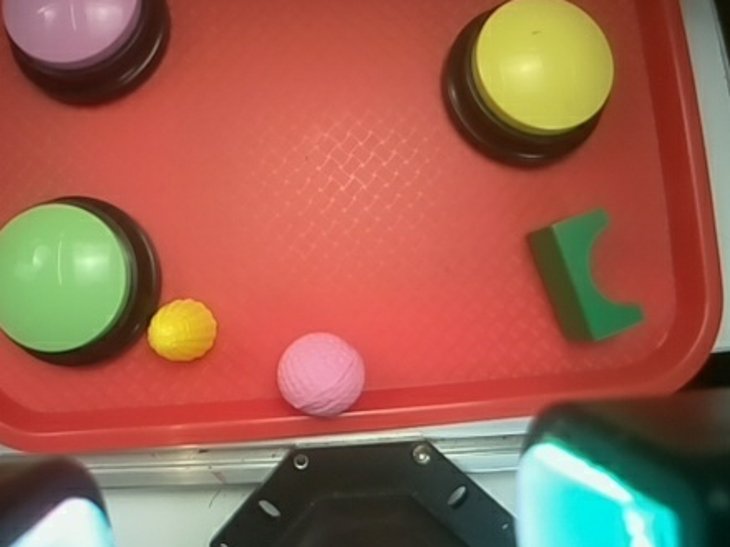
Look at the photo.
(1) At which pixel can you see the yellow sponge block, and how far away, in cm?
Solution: No yellow sponge block in this image.
